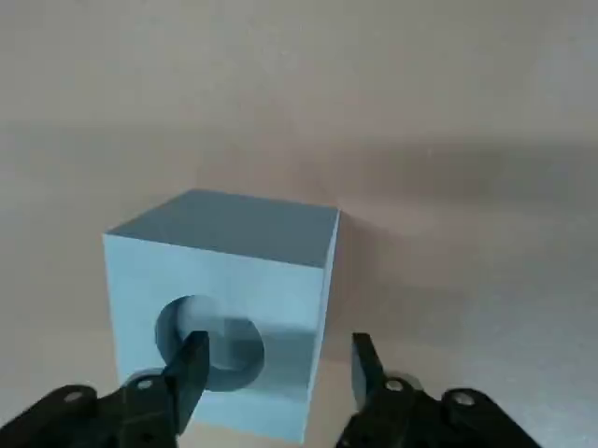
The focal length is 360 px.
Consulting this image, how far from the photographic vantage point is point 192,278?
0.15 meters

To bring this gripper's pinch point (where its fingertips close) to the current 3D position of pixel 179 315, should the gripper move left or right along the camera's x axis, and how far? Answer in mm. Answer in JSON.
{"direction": "left", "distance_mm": 48}

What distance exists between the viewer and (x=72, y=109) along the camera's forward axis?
0.21 meters

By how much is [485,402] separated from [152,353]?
13.4 centimetres

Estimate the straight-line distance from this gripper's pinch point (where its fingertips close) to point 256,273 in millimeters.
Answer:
39

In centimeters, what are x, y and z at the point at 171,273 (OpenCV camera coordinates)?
(-5.2, 1.8, 14.7)

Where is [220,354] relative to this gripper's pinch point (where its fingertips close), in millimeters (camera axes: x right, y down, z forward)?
(-30, 9, 16)

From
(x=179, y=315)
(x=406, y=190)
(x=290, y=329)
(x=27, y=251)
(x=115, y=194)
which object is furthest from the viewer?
(x=27, y=251)

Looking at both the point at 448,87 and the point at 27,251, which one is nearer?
the point at 448,87

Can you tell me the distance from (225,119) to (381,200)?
0.10m

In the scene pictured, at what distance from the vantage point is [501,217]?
189 mm

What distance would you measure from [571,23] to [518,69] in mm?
25

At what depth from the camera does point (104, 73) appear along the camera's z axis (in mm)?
201

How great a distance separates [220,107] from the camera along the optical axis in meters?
0.20

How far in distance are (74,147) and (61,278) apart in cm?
9.7

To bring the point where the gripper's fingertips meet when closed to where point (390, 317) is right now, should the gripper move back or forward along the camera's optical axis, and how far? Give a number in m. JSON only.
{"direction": "forward", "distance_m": 0.064}

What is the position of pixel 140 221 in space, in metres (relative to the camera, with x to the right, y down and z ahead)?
(-0.072, -0.003, 0.163)

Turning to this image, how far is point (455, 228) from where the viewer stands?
0.642 ft

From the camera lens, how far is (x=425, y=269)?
0.21m

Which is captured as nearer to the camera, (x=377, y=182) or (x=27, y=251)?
(x=377, y=182)

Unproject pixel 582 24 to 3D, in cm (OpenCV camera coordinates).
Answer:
(12.3, -8.9, 15.8)

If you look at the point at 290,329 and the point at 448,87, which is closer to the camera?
the point at 290,329

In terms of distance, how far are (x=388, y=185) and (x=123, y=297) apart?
0.458ft

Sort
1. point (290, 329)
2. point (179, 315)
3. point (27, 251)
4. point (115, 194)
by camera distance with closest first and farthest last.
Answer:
1. point (290, 329)
2. point (179, 315)
3. point (115, 194)
4. point (27, 251)

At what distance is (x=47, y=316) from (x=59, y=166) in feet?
0.39

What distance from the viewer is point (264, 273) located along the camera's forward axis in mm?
139

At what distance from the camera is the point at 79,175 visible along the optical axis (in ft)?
0.74
